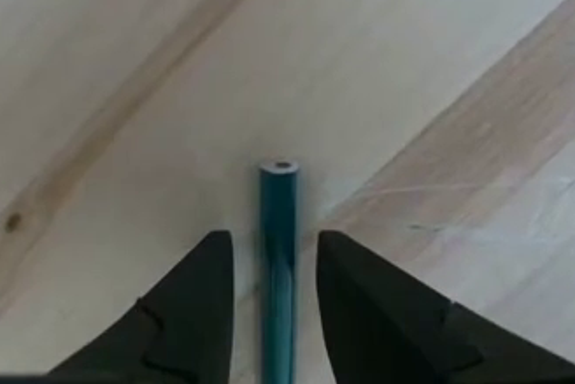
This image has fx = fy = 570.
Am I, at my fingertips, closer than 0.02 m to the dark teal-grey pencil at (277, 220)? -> yes
